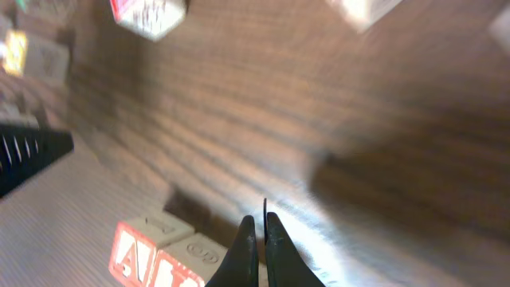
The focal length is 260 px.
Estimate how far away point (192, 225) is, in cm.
15.3
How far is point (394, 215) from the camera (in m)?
0.106
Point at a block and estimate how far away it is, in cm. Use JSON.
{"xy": [149, 17], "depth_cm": 15.3}
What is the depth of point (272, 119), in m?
0.133
